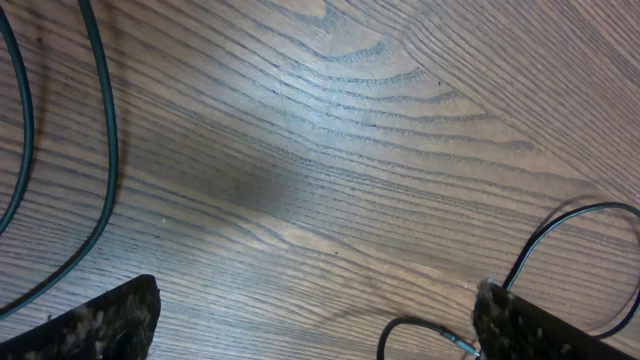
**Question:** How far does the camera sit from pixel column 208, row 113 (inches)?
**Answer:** 6.8 inches

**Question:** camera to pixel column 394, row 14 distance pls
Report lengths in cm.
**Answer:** 18.8 centimetres

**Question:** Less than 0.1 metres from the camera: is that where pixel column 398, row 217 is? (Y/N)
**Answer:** N

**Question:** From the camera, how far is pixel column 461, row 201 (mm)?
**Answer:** 240 millimetres

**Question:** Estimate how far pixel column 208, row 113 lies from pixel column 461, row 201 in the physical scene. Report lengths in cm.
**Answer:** 18.4 centimetres

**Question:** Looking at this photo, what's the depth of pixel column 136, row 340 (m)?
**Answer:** 0.084 metres

